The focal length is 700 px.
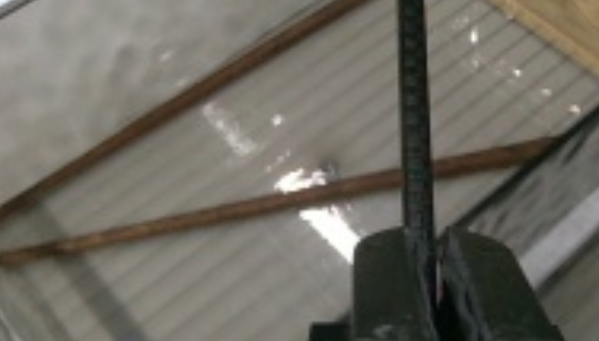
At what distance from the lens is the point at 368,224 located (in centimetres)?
25.9

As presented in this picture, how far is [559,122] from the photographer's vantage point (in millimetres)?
274

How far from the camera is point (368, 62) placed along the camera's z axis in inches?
11.90

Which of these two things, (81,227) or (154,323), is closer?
(154,323)

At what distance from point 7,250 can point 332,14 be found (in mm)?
167

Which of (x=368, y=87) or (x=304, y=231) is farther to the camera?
(x=368, y=87)

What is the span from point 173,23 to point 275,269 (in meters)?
0.105

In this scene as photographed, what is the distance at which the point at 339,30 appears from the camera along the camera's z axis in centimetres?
31.4

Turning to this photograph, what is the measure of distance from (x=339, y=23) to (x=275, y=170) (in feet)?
0.266

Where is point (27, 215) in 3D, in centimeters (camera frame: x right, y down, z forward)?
(-10.6, 1.8, 27.9)

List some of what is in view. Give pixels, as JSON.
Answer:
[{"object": "thin black chopstick", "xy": [409, 43]}]

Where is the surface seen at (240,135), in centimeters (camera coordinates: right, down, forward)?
(-2.3, -1.4, 28.9)

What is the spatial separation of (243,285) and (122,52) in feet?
0.329

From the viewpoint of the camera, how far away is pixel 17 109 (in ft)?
0.852

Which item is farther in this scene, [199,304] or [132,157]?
[132,157]

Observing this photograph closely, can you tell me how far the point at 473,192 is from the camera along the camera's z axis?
261mm

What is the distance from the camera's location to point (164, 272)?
25.8 cm

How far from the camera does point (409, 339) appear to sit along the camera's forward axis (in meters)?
0.070
